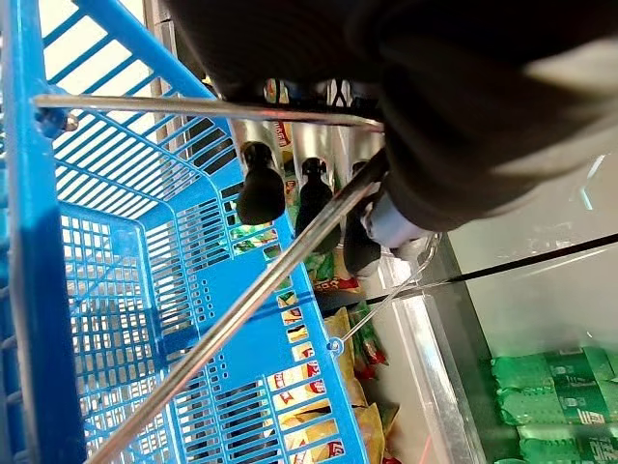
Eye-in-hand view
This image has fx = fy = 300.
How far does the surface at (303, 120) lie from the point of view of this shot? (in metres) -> The surface at (303, 120) sits about 0.090 m away.
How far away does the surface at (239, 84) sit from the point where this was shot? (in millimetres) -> It's roughly 81 mm from the lens.
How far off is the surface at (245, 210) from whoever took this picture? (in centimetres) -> Maybe 11.3 cm.
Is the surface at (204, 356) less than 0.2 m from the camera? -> Yes.
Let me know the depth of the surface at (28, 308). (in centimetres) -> Around 8.0 cm.
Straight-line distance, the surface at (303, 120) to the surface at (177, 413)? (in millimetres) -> It's about 323 mm.
